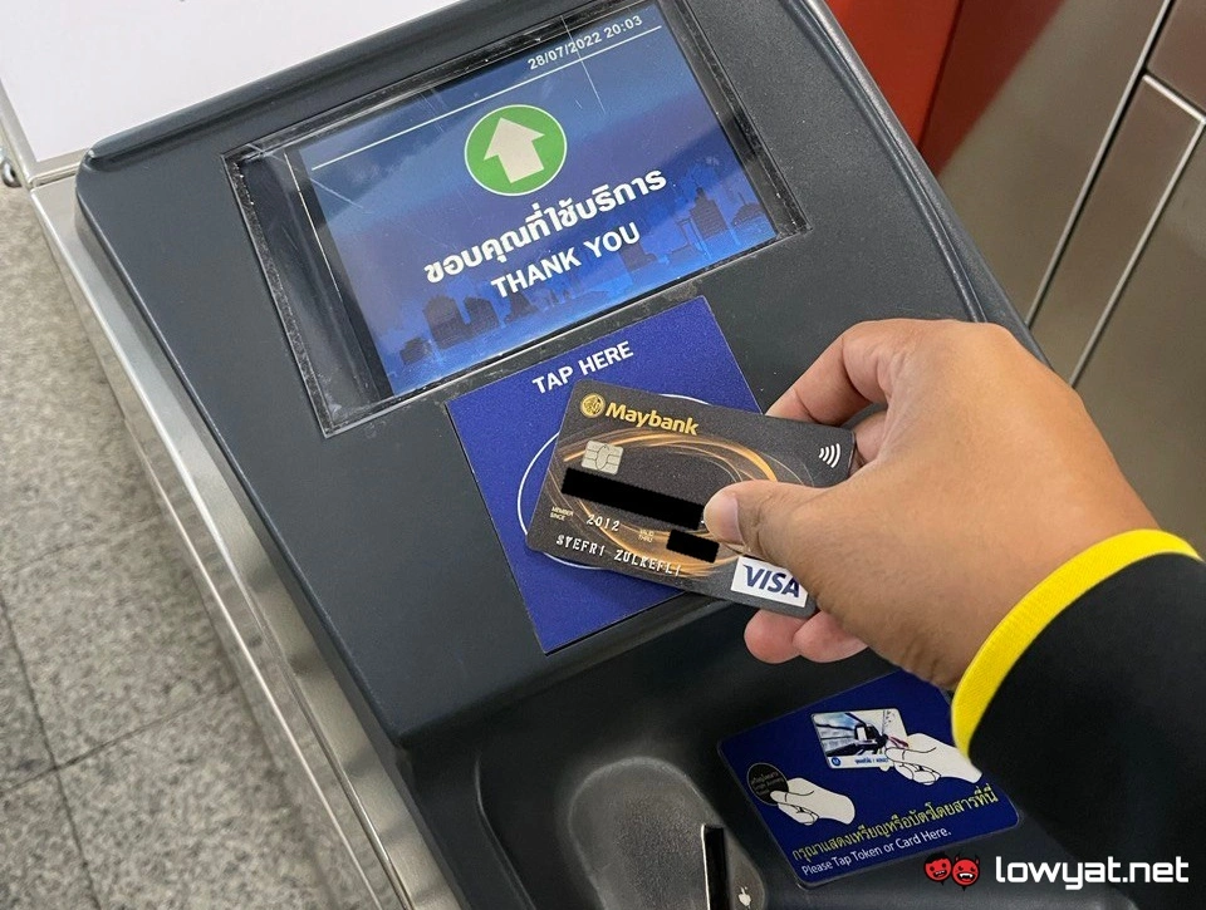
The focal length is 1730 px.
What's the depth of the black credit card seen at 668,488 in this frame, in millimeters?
519 millimeters

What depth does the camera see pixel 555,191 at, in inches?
21.3 inches

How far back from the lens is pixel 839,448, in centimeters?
51.6 centimeters

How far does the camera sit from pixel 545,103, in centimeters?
54.9 centimeters

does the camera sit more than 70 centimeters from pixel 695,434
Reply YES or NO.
NO

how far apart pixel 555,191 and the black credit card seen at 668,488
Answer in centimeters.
10.1 centimeters

